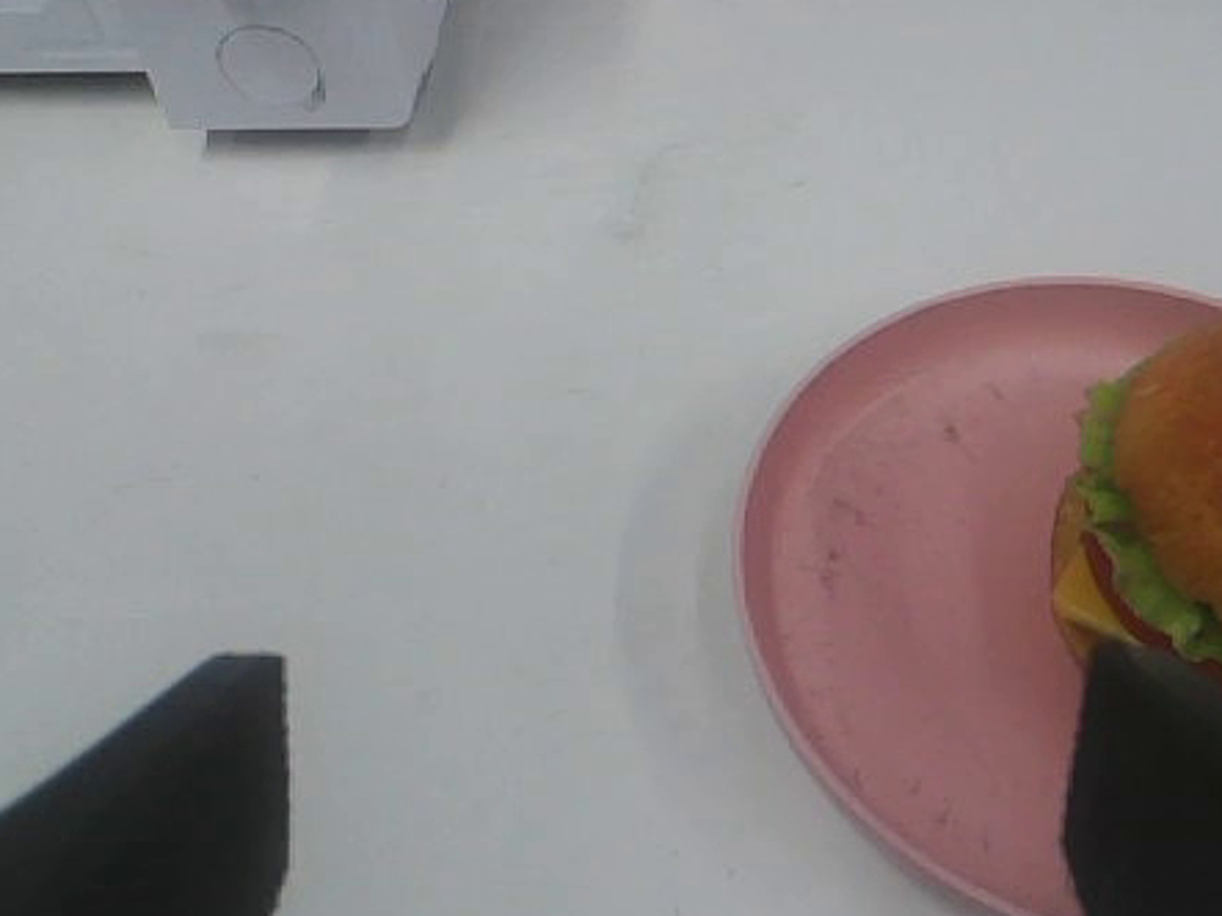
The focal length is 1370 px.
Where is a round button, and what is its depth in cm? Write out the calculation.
Position in the image: (266, 59)
Edge pixels: (218, 62), (317, 68)
Span in the image = sqrt((317 - 218)^2 + (68 - 62)^2) = 99 px
Physical span ≈ 3.6 cm
Depth = focal length * physical span / span in the image = 1370 * 3.6 / 99 = 49.8 cm
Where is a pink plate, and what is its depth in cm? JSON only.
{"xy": [914, 663], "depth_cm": 38.3}
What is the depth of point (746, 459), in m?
0.438
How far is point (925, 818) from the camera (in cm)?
35.5
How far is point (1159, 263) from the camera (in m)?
0.487
